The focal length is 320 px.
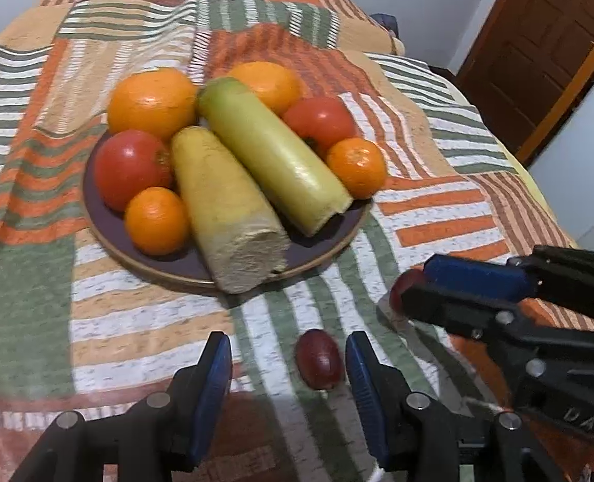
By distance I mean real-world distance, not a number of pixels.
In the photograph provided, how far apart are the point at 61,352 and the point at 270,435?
0.11 meters

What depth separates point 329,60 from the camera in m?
0.32

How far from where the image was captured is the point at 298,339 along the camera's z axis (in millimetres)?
146

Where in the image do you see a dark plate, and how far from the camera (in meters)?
(103, 220), 0.149 meters

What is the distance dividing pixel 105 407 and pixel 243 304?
3.33 inches

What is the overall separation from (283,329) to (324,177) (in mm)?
77

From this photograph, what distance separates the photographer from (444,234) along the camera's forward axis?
20.8cm

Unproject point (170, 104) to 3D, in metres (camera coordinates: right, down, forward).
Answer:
(-0.076, -0.085, 0.171)

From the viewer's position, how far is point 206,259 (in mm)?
124

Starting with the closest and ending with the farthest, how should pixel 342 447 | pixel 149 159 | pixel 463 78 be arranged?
1. pixel 342 447
2. pixel 149 159
3. pixel 463 78

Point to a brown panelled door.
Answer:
[549, 28]

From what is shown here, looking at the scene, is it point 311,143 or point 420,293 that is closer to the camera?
point 420,293

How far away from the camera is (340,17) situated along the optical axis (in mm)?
418

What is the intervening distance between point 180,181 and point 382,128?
0.18m

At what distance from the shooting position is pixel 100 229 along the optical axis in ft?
0.47

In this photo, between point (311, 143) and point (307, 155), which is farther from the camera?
point (311, 143)

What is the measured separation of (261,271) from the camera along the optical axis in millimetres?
134

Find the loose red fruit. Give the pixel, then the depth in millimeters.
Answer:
[319, 359], 128 millimeters

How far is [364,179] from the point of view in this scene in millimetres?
175

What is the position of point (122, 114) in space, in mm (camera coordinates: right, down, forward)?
(-106, -79, 164)
